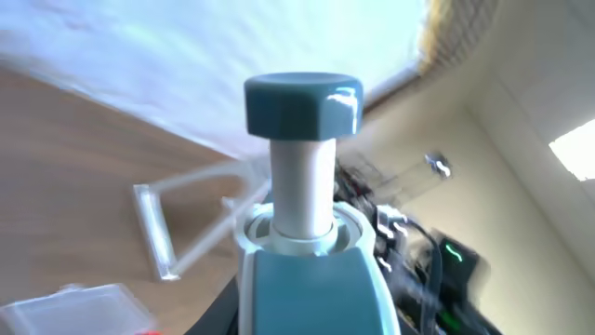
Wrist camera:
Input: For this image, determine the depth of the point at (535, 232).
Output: 343.1 cm.
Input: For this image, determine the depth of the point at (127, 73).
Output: 52.0 cm.
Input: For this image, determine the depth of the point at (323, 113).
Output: 6.5 cm.
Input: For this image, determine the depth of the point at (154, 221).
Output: 50.3 cm.
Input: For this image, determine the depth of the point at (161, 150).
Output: 64.2 cm.
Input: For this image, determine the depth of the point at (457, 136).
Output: 356.7 cm.
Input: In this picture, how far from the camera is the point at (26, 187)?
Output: 35.8 cm.
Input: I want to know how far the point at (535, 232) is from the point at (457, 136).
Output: 139.6 cm.
